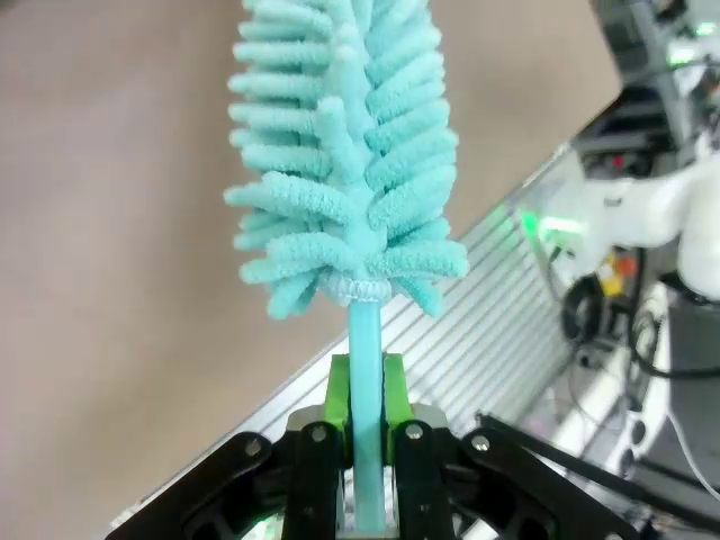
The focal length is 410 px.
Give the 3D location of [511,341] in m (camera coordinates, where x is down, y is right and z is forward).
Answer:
(0.123, 0.283, 0.732)

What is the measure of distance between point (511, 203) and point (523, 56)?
0.270 metres

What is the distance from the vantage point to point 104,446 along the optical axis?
301 mm

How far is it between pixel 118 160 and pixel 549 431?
82.8 cm

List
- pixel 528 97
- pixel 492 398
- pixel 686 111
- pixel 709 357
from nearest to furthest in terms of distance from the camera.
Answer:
pixel 528 97 < pixel 492 398 < pixel 686 111 < pixel 709 357

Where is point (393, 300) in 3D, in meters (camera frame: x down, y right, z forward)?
(0.035, 0.045, 0.587)

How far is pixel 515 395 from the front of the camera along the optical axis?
2.496ft

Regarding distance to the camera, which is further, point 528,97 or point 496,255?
point 496,255

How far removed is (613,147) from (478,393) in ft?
4.729

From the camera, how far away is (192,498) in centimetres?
8.3

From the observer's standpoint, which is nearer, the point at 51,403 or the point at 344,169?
the point at 344,169

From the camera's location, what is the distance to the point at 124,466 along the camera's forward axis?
311mm

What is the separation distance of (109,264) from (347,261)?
276 mm

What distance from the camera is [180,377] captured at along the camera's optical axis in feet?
1.090

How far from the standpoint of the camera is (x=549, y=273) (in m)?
0.740

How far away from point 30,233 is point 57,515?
279mm

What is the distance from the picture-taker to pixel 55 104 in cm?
24.8

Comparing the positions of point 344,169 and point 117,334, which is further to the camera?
point 117,334

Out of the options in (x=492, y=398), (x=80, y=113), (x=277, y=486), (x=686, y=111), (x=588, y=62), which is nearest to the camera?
(x=277, y=486)

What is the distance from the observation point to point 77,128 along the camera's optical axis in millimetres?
262

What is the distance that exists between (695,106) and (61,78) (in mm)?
2027

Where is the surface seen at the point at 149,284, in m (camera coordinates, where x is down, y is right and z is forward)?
(0.006, -0.178, 0.311)

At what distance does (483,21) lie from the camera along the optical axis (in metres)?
0.440
